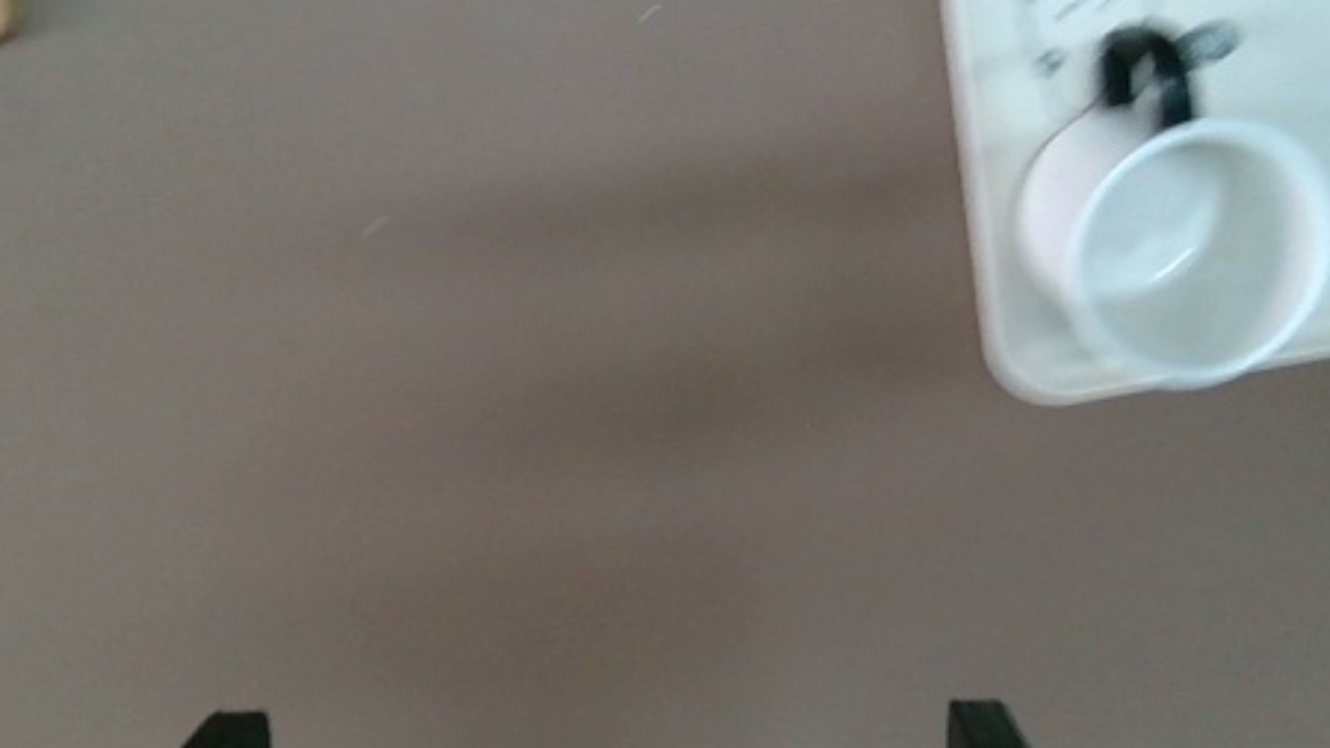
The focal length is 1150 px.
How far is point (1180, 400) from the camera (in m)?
0.511
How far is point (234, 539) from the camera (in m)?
0.524
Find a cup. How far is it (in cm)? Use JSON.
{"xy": [1174, 229], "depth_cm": 48.8}
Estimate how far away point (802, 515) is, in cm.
52.3
